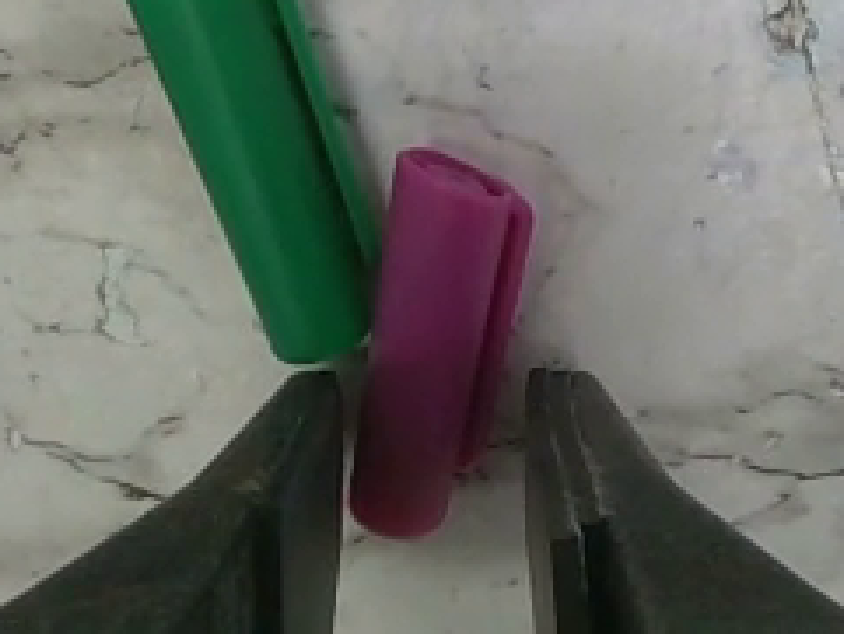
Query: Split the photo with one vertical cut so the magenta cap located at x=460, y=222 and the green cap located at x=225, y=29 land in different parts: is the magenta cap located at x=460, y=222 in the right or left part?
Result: Right.
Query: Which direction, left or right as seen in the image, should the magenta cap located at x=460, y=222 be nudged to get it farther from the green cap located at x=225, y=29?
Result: Right.
